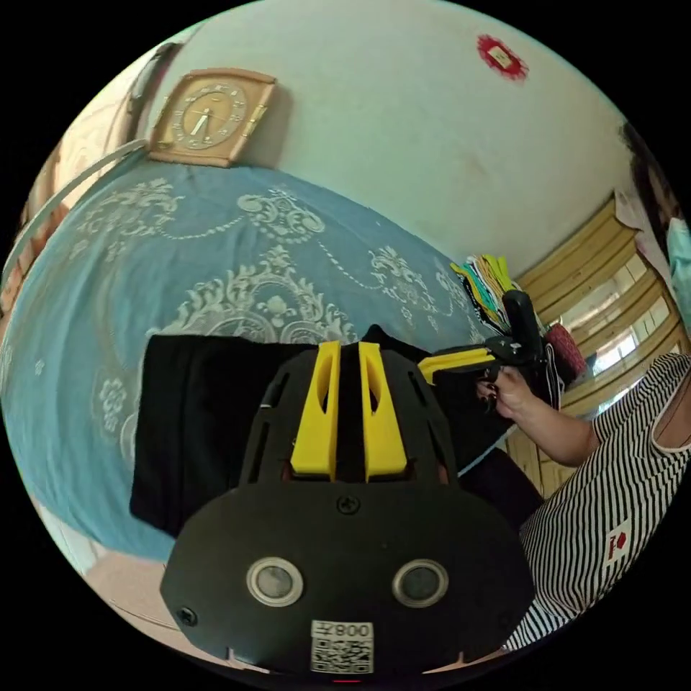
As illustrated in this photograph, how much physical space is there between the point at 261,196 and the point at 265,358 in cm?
56.7

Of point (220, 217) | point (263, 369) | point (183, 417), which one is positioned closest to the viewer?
point (183, 417)

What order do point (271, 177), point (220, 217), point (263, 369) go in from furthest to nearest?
point (271, 177)
point (220, 217)
point (263, 369)

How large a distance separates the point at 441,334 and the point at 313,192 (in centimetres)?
75.0

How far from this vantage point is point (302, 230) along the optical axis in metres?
0.522

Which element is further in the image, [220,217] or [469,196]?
[469,196]

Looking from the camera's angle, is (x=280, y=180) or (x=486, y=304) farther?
(x=486, y=304)

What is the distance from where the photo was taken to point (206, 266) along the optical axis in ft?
1.042

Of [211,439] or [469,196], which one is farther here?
[469,196]

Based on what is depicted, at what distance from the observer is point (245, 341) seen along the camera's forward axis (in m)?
0.284

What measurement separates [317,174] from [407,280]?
2.066ft

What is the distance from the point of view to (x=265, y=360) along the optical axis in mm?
285

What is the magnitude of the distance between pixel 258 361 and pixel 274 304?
14.5cm

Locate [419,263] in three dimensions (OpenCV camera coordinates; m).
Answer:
(0.329, -0.420, 0.866)

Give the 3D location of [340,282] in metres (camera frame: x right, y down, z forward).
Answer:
(-0.024, -0.179, 0.501)

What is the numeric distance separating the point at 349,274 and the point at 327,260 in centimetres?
7.2

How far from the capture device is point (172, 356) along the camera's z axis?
0.197m

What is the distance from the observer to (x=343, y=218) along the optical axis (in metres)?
0.681

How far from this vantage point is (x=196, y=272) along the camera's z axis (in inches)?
11.87

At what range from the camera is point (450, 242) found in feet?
3.640

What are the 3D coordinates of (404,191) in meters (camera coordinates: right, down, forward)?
(0.275, -0.804, 0.802)

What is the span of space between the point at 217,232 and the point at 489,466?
1.047 metres

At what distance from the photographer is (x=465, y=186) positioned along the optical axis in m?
0.762
